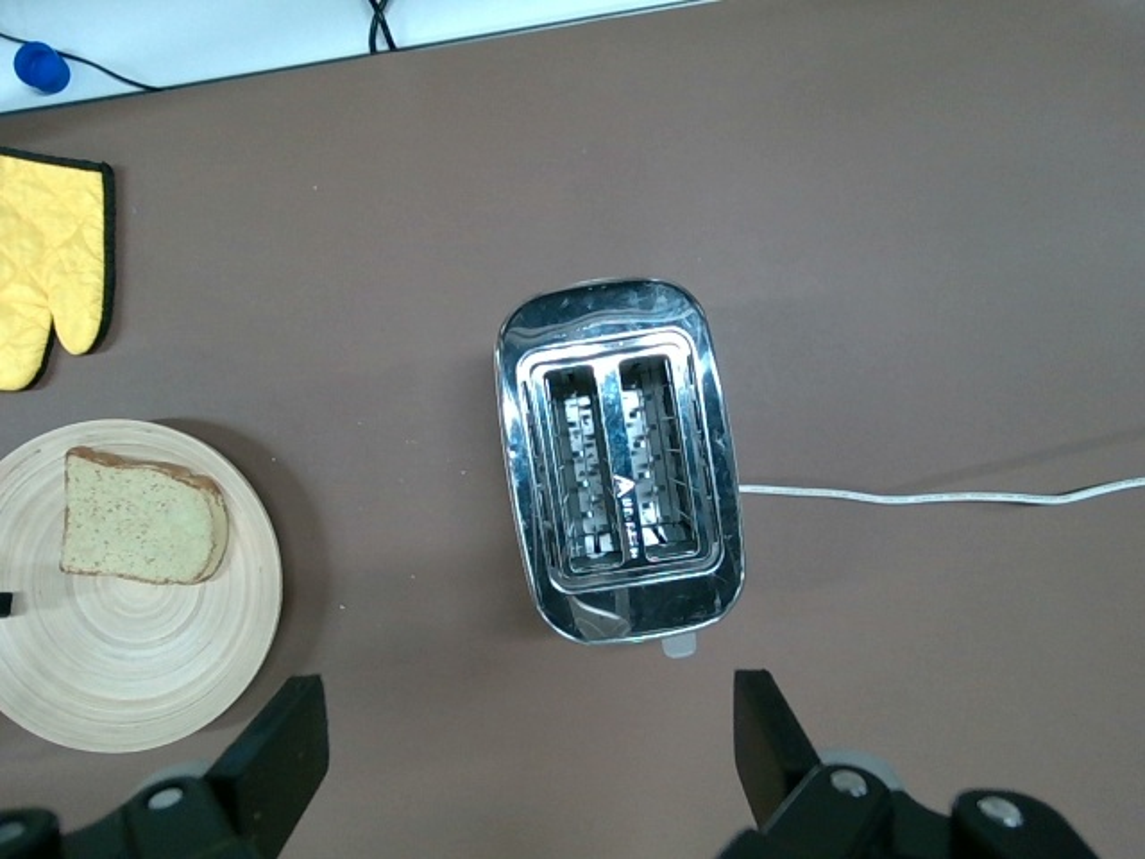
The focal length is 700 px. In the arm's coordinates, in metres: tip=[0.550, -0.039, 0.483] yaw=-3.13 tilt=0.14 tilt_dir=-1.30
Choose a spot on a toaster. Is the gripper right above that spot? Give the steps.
Toaster: pixel (618, 457)
Where the gripper would land: (575, 520)
Offset right in the picture ≈ 0.032 m
Offset up in the picture ≈ 0.048 m
Picture right, in the arm's axes = (cos(yaw), sin(yaw)) = (cos(-3.13), sin(-3.13)) = (-1.000, -0.012)
Picture up, in the arm's axes = (-sin(yaw), cos(yaw)) = (0.012, -1.000)
Move = offset right × picture right + offset up × picture up = 0.032 × (-1.000, -0.012) + 0.048 × (0.012, -1.000) = (-0.031, -0.048) m
New position = tip + move = (0.550, -0.039) + (-0.031, -0.048) = (0.519, -0.087) m
Distance to move = √((-0.031)² + (-0.048)²) = 0.057 m
Lined up (within 0.02 m)? 0.057 ≥ 0.02, so no
